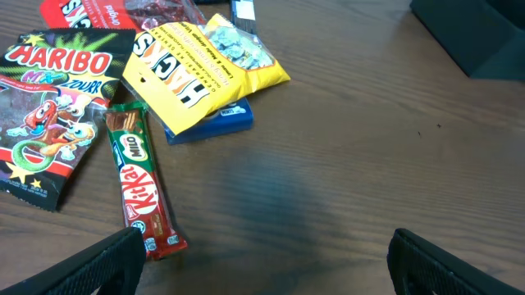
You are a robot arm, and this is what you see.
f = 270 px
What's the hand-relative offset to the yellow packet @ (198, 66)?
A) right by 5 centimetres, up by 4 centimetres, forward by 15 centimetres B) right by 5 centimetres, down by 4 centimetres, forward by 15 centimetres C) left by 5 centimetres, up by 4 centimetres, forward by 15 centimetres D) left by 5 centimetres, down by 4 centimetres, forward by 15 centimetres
C
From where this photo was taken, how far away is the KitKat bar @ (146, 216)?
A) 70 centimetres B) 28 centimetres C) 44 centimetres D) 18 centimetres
D
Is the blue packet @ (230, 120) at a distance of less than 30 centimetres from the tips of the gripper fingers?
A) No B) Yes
B
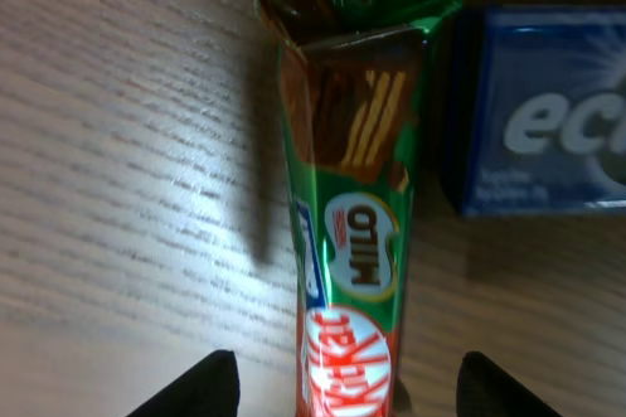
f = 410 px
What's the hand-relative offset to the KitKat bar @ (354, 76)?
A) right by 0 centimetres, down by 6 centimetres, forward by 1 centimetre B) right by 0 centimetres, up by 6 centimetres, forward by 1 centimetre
B
